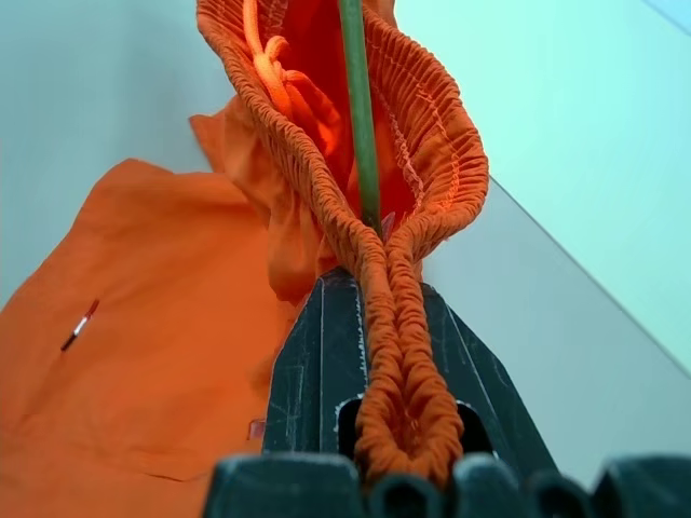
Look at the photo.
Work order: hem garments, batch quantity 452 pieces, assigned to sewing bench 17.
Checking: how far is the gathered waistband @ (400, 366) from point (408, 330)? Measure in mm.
Approximately 6 millimeters.
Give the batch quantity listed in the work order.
The batch quantity is 452 pieces.
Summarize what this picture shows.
A dark gripper is holding an orange garment by its gathered elastic waistband, with a green rod behind it and a pale surface in the background.
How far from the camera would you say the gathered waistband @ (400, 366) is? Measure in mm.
62 millimeters, roughly.
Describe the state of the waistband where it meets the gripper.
It is pinched together and bunched up.
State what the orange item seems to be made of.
It seems to be made of woven fabric.
